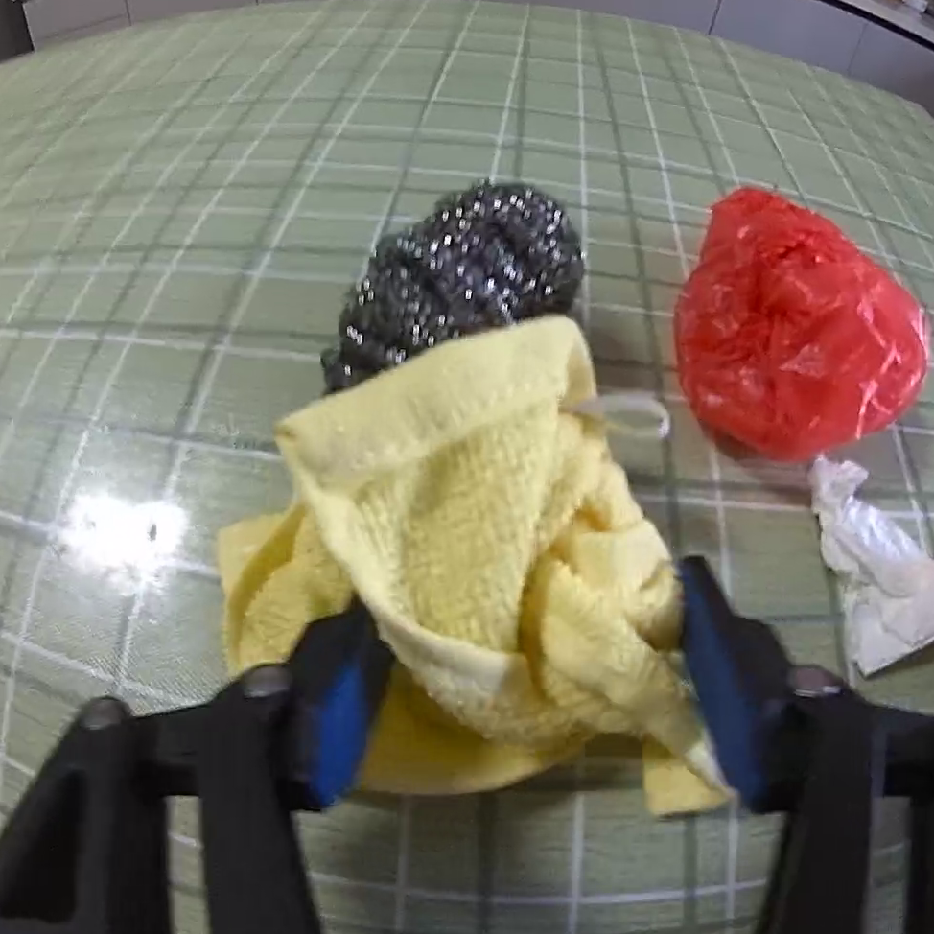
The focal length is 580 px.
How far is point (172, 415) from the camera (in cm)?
15.0
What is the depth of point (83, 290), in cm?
17.2
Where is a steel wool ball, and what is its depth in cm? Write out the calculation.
Location: (475, 265)
Edge pixels: (343, 307), (577, 231)
Size in the image = √((577 − 343)² + (307 − 231)²) = 246 px
Real size ≈ 6.5 cm
Depth = focal length × real size ÷ size in the image = 580 × 6.5 ÷ 246 = 15.3 cm
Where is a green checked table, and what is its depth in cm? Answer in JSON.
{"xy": [166, 197], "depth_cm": 20.5}
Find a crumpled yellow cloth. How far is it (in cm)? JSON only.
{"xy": [475, 532], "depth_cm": 9.4}
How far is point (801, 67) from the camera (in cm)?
37.9
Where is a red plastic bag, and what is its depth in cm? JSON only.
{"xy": [799, 332], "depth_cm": 13.9}
